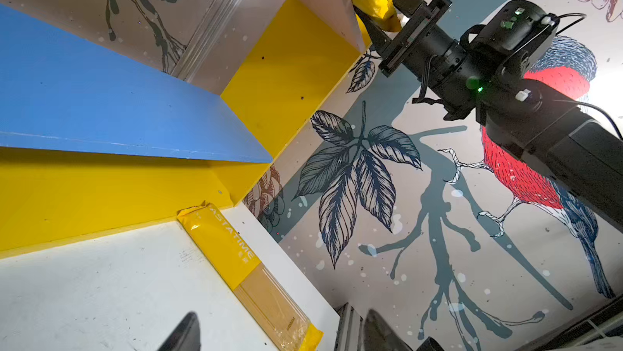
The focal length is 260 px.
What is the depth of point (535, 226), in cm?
50.8
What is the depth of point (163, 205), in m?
0.427
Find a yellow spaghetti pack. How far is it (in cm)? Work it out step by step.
Pixel: (254, 286)
Edge pixels: (237, 297), (268, 271)
Size in the image = sqrt((268 - 237)**2 + (297 - 271)**2) = 40 px
Real size ~ 6.7 cm
Depth = focal length * real size / size in the image = 260 * 6.7 / 40 = 43.5 cm
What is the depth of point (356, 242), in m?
0.631
